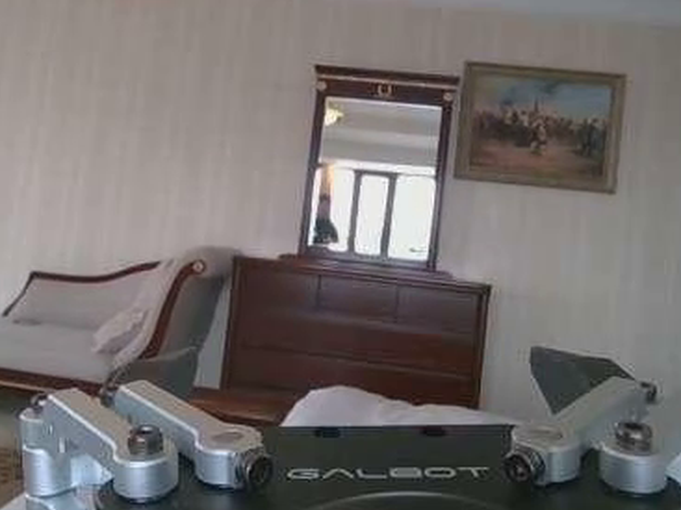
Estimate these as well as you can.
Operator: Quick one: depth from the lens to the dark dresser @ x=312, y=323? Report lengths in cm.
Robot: Close to 321.7 cm.
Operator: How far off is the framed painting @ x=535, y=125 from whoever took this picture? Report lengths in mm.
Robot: Its depth is about 3627 mm.
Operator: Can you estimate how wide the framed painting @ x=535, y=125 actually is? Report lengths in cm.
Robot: Probably around 76.8 cm.
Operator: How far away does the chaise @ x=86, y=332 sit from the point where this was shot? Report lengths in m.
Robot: It's 3.421 m away.
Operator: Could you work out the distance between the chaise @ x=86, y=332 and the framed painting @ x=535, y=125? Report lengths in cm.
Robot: 238.5 cm
